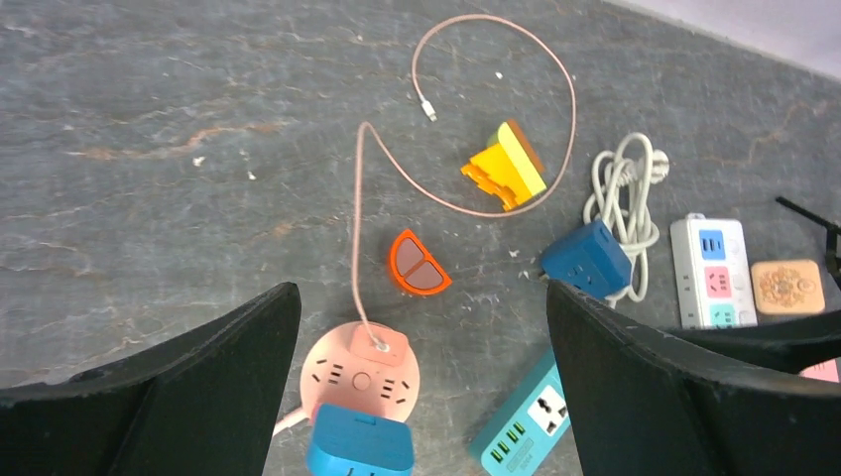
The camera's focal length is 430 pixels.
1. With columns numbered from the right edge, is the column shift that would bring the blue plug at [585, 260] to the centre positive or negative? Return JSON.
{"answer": "positive"}
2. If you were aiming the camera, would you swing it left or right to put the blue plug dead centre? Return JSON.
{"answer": "right"}
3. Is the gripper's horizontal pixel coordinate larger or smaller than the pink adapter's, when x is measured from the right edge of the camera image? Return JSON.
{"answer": "smaller"}
